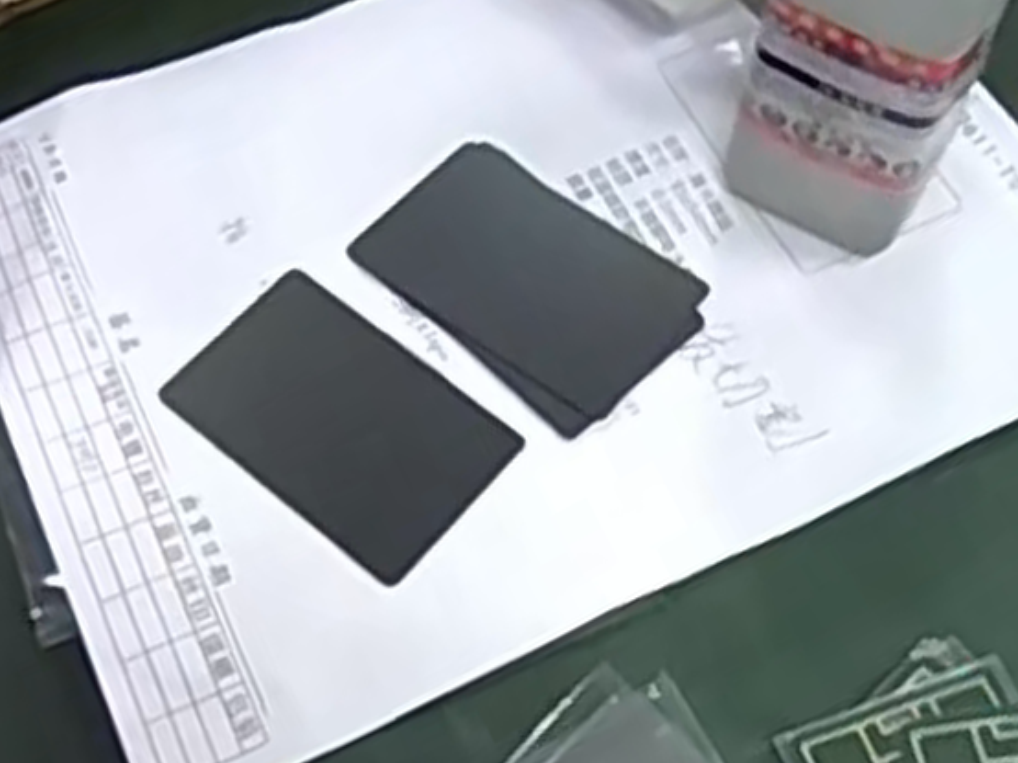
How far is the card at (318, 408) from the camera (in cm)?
38.6
